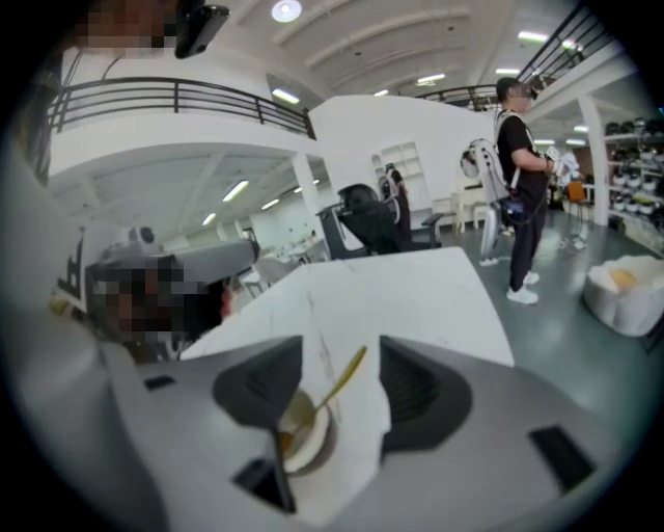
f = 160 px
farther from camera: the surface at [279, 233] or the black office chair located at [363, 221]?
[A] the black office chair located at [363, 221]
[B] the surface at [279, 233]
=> [B] the surface at [279, 233]
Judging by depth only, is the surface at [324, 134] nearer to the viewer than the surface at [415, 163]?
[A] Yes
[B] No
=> [B] No
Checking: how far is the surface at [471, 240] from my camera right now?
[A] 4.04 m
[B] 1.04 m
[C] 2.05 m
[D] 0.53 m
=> [C] 2.05 m
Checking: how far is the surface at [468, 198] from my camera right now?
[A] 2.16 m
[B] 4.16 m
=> [A] 2.16 m
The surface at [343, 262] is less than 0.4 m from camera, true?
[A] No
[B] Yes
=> [A] No
